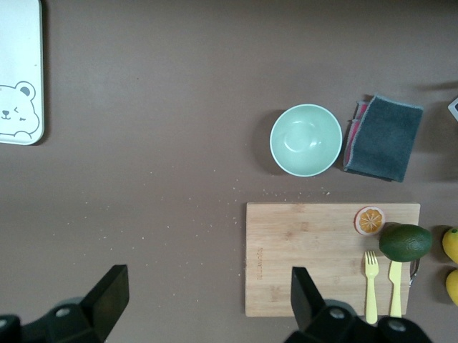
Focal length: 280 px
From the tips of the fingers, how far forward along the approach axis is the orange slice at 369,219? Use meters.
0.345 m.
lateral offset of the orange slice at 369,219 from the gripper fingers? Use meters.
Right 0.275 m.
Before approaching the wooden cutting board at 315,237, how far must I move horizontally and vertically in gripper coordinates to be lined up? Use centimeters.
Right 17.6 cm, down 10.6 cm.
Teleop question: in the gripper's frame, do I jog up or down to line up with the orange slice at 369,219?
Down.
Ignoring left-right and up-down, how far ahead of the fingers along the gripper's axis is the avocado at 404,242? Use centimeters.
29.5 cm.
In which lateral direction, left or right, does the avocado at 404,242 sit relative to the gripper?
Right.
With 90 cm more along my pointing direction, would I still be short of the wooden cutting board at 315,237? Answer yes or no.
No.
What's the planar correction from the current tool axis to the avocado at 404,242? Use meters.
Right 0.312 m, down 0.096 m.
